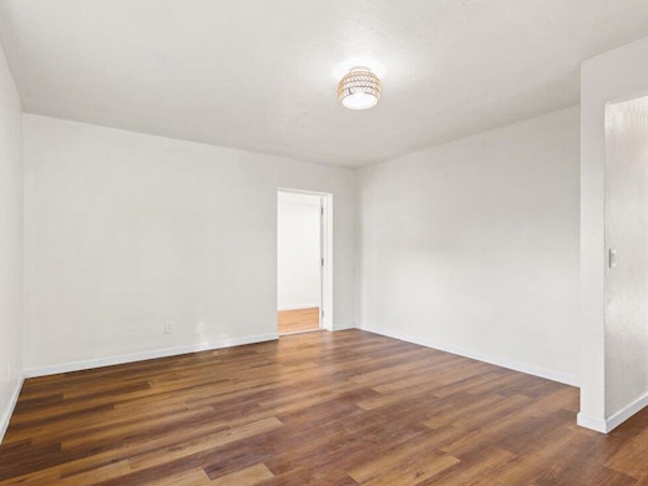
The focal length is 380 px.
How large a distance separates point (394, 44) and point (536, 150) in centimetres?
212

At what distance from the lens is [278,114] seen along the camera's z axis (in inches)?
142

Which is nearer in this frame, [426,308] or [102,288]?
[102,288]

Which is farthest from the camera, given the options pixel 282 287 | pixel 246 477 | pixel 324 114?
pixel 282 287

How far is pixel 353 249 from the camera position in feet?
19.6

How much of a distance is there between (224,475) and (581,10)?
3.23 m

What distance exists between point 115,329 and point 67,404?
111 centimetres

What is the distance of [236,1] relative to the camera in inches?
79.8

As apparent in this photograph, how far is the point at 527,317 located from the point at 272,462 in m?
2.91

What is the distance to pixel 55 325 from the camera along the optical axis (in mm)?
3608

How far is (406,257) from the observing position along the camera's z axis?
510 cm

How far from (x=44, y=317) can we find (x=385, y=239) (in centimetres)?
414

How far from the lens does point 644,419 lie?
277 cm

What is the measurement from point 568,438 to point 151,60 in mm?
3790

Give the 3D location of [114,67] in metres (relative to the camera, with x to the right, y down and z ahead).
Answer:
(-1.52, -1.26, 2.70)

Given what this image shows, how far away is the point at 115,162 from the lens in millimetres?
3984

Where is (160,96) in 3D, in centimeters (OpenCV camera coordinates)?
(-139, -124, 318)

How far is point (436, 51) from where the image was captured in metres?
2.53

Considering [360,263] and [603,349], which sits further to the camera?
[360,263]

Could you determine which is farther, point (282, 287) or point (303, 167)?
point (282, 287)

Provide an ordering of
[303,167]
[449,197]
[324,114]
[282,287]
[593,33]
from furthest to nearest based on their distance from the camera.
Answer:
[282,287], [303,167], [449,197], [324,114], [593,33]

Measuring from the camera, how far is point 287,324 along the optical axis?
245 inches

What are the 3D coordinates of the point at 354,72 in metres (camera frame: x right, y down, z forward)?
(0.21, -1.17, 2.64)
